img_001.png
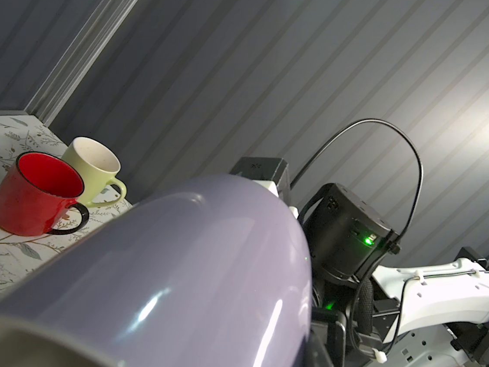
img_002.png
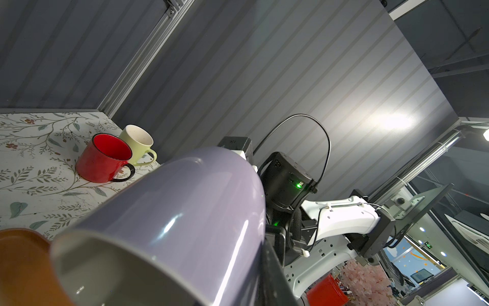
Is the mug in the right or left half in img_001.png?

Left.

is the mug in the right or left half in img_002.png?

Left.

